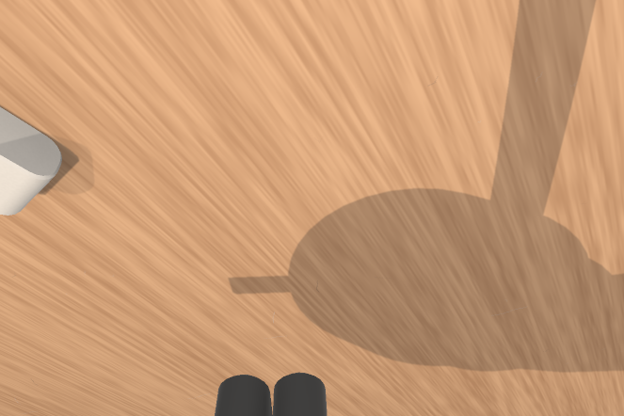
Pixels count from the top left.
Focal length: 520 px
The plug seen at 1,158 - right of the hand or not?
No
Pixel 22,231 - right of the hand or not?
No
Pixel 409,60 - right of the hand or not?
Yes
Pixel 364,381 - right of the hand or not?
Yes
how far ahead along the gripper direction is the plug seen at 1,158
~4.7 centimetres
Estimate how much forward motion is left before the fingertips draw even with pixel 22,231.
~7.8 centimetres
